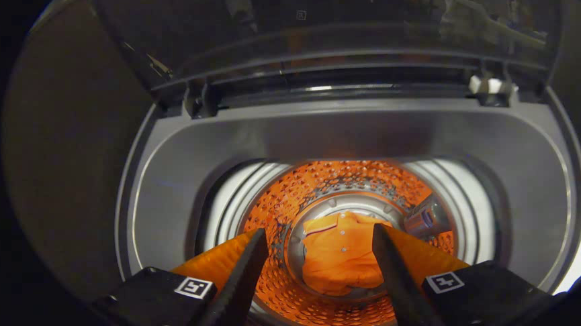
The estimated depth of point (255,235) from the camera is 149 millimeters.
Point (396,267) has a depth from the camera of 91 millimeters.
The picture puts point (408,266) at a depth of 88 millimeters.
Measured from the camera, point (234,294) is 80 millimeters away.
